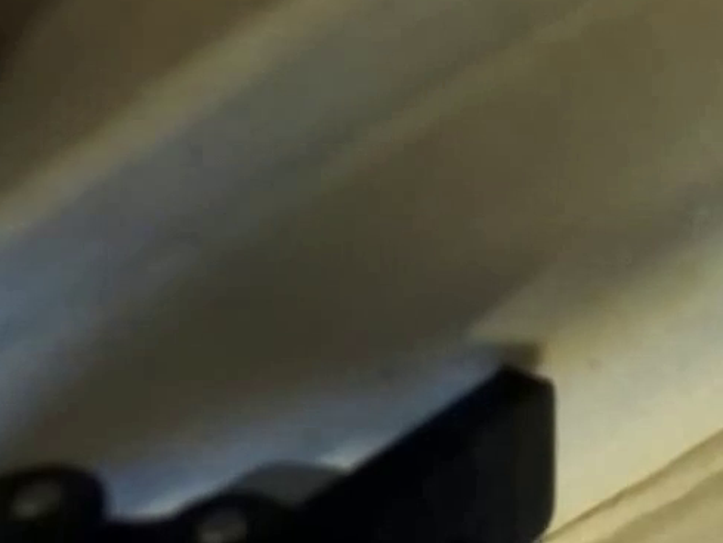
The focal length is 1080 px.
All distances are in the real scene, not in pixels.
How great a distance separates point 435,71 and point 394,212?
0.059 ft

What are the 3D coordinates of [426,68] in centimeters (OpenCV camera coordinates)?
(0.6, -1.9, 10.3)

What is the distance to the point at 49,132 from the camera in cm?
10.1

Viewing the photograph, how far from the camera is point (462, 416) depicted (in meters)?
0.128

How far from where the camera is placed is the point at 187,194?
10.5 centimetres

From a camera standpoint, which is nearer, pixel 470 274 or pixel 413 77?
pixel 413 77

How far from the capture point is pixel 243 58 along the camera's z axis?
97 millimetres

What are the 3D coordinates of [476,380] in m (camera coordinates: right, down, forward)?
(0.015, 0.014, 0.143)

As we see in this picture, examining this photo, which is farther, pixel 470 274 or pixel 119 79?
pixel 470 274

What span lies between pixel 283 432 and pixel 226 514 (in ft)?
0.091

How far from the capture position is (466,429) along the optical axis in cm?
12.6

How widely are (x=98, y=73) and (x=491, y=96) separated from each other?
0.119 ft

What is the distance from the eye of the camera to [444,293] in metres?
0.128

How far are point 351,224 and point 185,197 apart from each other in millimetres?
18

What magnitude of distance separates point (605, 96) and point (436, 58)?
2.1 cm

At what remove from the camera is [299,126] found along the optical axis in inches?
4.06

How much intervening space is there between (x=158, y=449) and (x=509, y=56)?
0.061 meters

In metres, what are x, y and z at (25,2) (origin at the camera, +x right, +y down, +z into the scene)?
(-0.030, -0.025, 0.104)

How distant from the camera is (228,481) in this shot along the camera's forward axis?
0.367ft

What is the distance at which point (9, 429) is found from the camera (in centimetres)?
12.1
